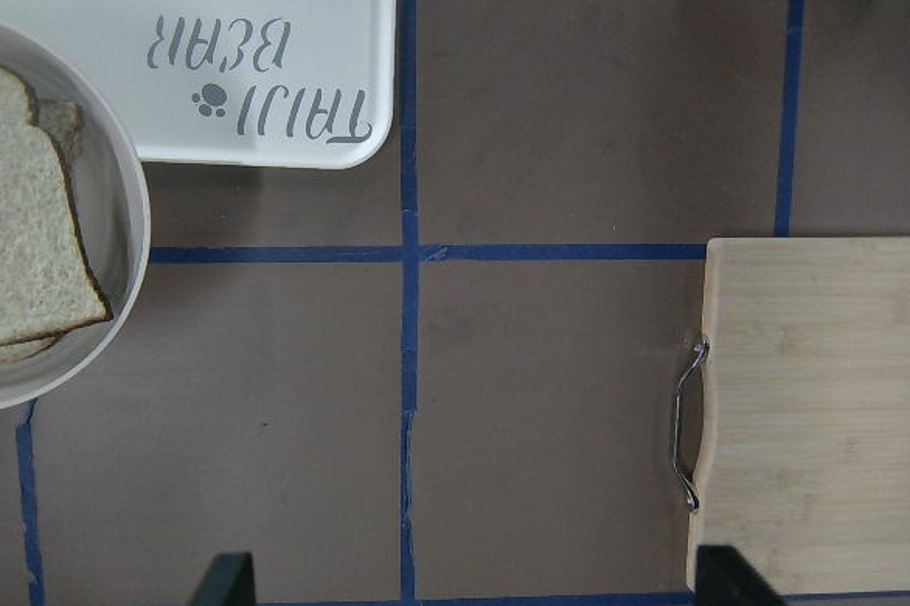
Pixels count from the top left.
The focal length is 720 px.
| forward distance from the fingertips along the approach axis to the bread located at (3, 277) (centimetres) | 16.7 |
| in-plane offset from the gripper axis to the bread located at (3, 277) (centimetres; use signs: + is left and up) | [19.7, 5.6] |
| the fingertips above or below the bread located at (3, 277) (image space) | below |
